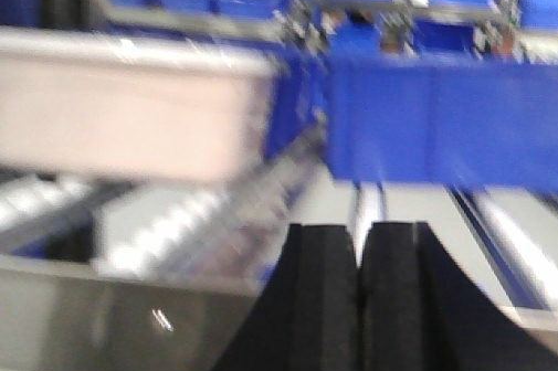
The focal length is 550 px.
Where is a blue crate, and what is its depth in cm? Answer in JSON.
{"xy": [462, 123], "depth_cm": 67.3}
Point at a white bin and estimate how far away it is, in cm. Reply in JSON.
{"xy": [99, 106], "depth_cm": 56.5}
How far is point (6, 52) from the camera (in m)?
0.564
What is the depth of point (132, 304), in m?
0.310
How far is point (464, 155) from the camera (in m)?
0.677
